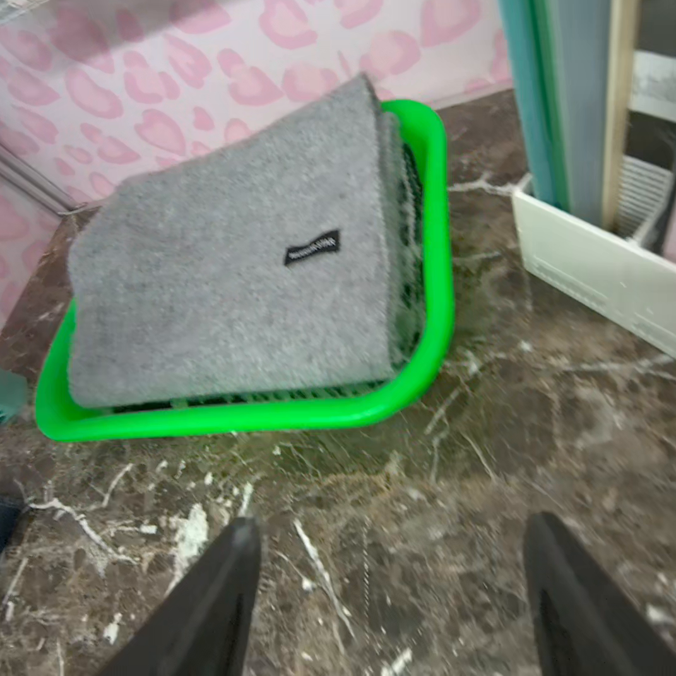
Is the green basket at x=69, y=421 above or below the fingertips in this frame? The green basket at x=69, y=421 appears above the fingertips in the frame.
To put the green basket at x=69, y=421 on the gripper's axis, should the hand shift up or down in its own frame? Go down.
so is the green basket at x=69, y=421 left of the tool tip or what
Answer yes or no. Yes.
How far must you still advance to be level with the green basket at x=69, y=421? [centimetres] 20 centimetres ahead.
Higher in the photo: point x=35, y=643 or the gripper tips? The gripper tips are higher in the photo.
